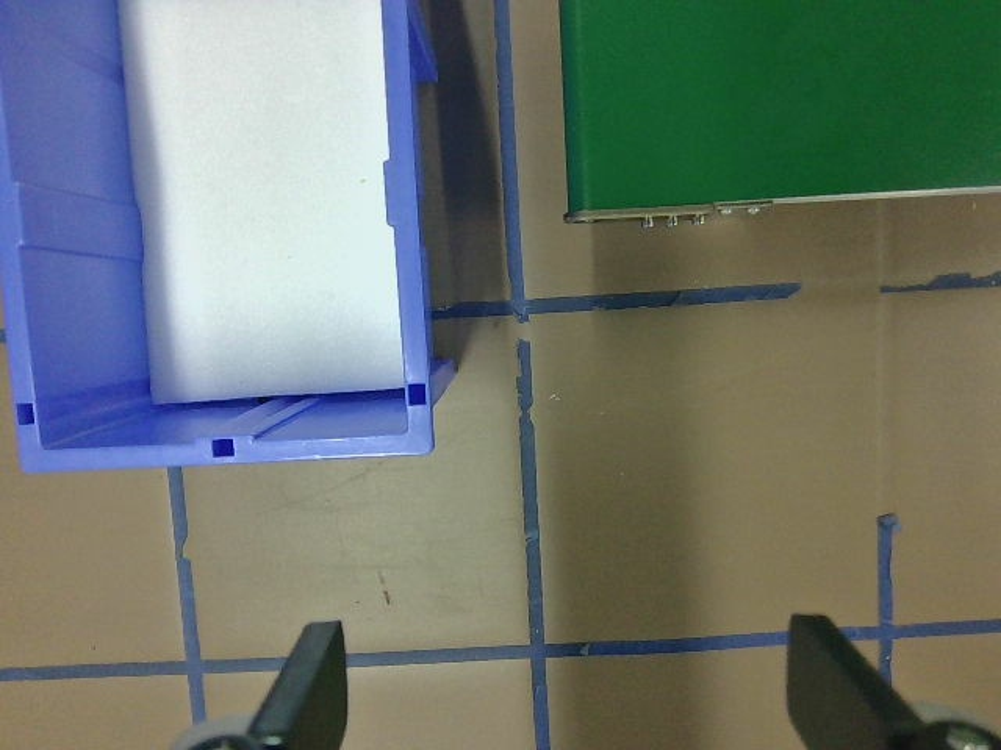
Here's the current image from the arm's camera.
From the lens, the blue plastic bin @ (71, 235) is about 37.4 cm away.
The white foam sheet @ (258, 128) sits 43.1 cm from the camera.
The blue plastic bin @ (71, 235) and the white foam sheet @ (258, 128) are 12.2 cm apart.
